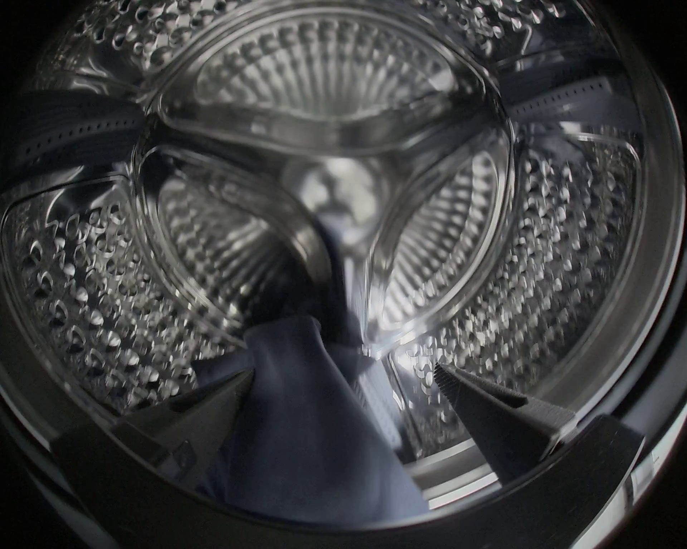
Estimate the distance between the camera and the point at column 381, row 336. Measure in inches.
10.8
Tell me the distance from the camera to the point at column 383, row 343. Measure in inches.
11.0
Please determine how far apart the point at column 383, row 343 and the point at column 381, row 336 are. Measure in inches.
0.6
